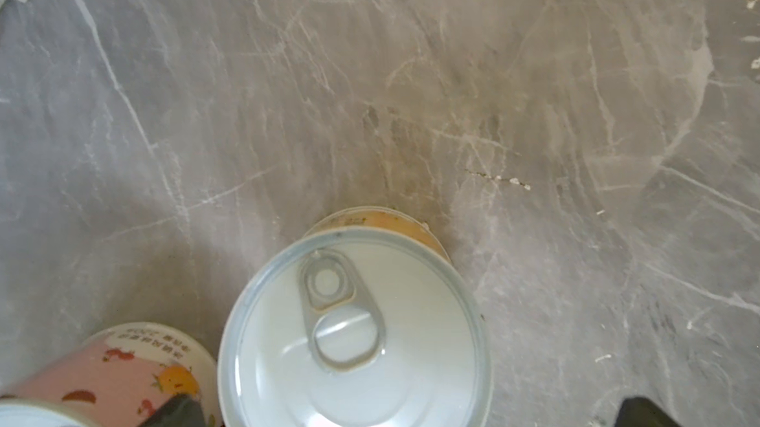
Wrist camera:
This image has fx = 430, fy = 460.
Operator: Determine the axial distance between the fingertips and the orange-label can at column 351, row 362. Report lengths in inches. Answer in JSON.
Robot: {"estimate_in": 0.9}
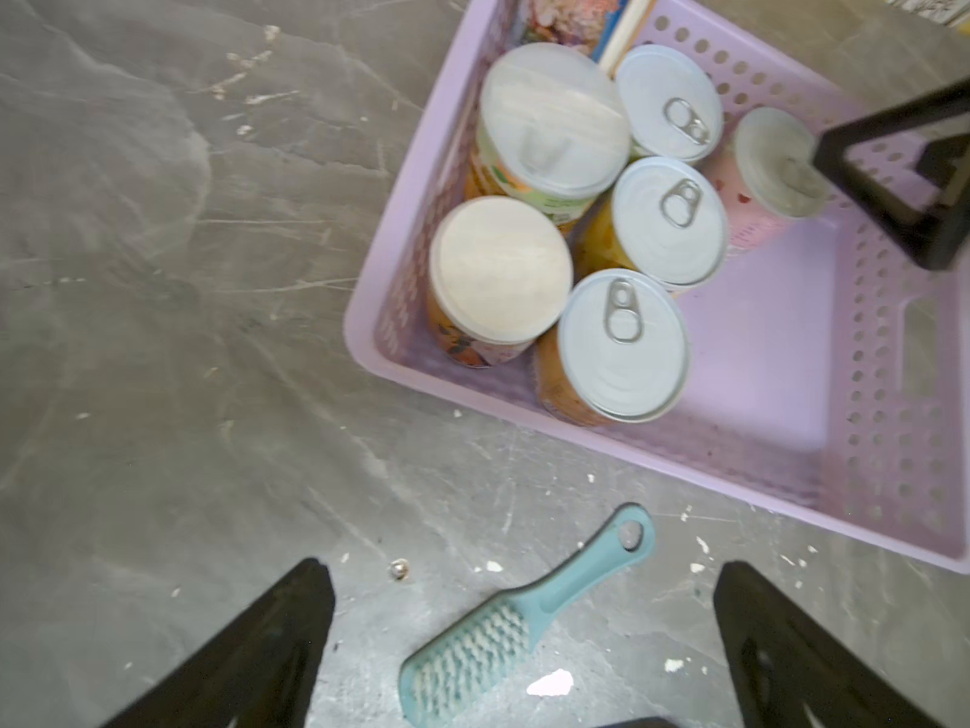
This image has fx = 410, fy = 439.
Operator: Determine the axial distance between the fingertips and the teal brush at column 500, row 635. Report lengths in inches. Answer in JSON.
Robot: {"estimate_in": 2.6}
